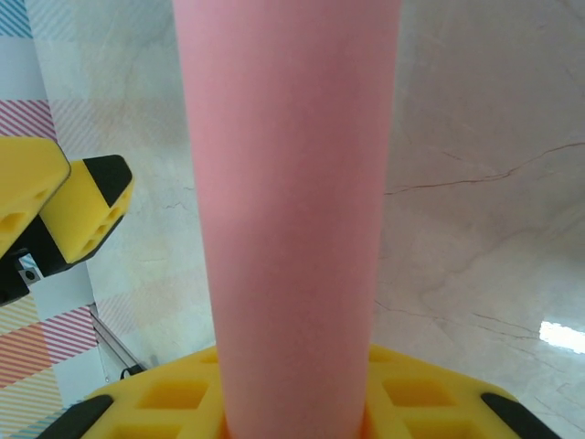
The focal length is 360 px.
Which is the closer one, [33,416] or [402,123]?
[402,123]

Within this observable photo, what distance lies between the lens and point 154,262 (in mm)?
348

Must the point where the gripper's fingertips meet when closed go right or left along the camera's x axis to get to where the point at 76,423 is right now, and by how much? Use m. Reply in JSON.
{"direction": "left", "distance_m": 0.034}

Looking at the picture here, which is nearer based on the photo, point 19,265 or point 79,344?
point 19,265

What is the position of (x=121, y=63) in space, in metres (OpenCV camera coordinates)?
(-0.140, -0.132, 0.299)

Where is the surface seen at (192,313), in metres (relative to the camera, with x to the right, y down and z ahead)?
(-0.083, 0.080, 0.311)

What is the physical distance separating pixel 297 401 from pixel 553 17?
114 mm

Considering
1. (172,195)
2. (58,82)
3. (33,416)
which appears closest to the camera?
(172,195)

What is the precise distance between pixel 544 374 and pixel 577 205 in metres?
0.057

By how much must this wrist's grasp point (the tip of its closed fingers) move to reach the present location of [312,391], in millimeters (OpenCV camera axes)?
(2, -12, -45)

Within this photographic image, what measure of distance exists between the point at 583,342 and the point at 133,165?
334 millimetres

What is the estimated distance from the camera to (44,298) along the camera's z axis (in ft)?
1.883

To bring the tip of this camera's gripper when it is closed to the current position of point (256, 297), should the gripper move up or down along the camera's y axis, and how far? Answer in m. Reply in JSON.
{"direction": "up", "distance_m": 0.026}

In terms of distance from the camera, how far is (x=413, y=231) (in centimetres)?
13.9

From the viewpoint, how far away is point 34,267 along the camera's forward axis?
0.205m

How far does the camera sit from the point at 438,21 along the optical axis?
0.376ft

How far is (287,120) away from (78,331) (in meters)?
0.713

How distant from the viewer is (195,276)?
29.1cm

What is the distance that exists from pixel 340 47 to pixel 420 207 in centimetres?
11.0

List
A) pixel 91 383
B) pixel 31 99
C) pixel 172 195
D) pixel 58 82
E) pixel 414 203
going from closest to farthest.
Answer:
1. pixel 414 203
2. pixel 172 195
3. pixel 58 82
4. pixel 31 99
5. pixel 91 383

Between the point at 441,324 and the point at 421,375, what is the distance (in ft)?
0.260

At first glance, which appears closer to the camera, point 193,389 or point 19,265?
point 193,389

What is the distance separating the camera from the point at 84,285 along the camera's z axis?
24.02 inches

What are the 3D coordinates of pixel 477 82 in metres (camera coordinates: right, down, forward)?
(0.059, -0.043, 0.111)

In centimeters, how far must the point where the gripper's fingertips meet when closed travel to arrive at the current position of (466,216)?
7.6

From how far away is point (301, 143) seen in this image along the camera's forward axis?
0.037m

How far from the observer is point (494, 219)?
0.382 feet
